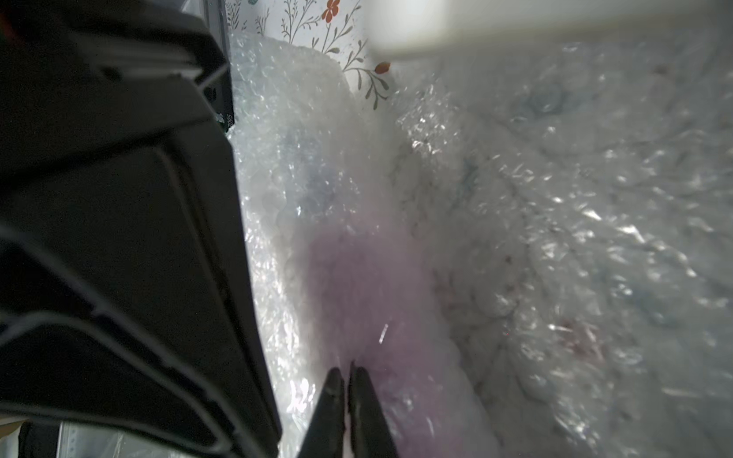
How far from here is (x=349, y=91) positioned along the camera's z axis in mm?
195

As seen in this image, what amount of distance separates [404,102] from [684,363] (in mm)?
150

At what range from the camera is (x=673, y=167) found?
0.10 m

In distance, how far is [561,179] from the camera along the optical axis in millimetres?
123

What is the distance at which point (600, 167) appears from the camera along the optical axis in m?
0.12

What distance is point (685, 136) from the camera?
104 mm

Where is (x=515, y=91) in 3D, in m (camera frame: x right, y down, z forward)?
(0.067, -0.059, 0.137)

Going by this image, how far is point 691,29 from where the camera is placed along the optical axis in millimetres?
106

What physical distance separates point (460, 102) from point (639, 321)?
0.357 ft

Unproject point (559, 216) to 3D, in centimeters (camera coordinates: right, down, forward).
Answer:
(7.6, -0.5, 12.2)

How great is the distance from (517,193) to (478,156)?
2.4 cm

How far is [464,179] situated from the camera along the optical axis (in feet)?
0.48

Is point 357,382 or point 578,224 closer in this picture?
point 357,382

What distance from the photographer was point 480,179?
141 mm

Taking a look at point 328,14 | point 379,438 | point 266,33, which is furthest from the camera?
point 266,33

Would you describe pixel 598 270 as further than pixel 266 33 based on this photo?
No

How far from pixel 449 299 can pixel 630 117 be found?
0.10 m

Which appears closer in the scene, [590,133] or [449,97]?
[590,133]

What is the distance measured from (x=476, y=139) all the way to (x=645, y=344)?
0.09 metres

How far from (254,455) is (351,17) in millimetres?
235

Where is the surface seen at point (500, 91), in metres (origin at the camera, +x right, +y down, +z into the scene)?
(0.062, -0.060, 0.141)

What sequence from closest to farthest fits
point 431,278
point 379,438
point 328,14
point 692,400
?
1. point 379,438
2. point 692,400
3. point 431,278
4. point 328,14

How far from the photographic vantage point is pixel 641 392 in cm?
10.4
